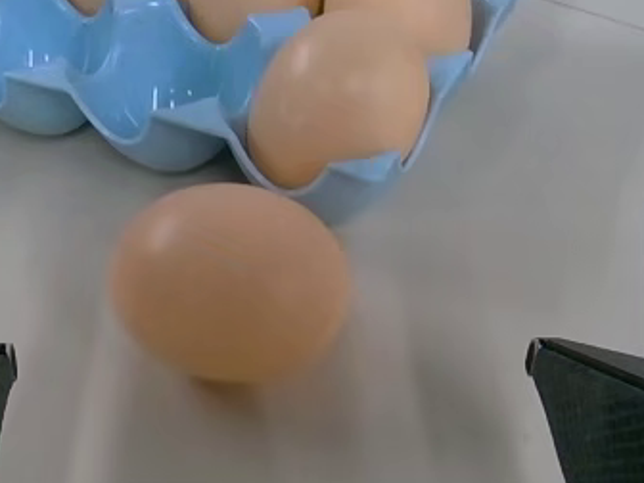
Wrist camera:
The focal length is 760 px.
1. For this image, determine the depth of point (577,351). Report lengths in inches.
3.8 inches
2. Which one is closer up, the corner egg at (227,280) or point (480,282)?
the corner egg at (227,280)
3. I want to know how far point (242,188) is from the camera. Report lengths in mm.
158 millimeters
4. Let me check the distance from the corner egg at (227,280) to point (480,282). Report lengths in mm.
70 millimeters
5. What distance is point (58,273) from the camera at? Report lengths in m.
0.188 meters
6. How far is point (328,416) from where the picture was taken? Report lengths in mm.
152 millimeters
